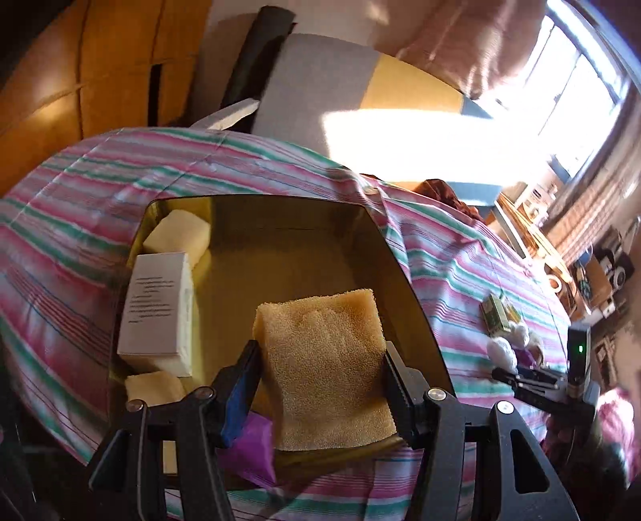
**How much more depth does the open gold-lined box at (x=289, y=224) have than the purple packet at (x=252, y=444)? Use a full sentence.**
From the camera, the open gold-lined box at (x=289, y=224) is more distant than the purple packet at (x=252, y=444) by 197 mm.

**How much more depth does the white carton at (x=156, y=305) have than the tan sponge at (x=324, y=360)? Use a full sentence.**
From the camera, the white carton at (x=156, y=305) is more distant than the tan sponge at (x=324, y=360) by 58 mm.

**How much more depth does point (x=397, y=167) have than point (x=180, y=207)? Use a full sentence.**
From the camera, point (x=397, y=167) is more distant than point (x=180, y=207) by 661 mm.

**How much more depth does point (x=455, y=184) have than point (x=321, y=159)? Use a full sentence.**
From the camera, point (x=455, y=184) is more distant than point (x=321, y=159) by 425 mm.

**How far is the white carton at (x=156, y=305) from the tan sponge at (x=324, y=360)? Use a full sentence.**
The distance of the white carton at (x=156, y=305) from the tan sponge at (x=324, y=360) is about 139 mm.

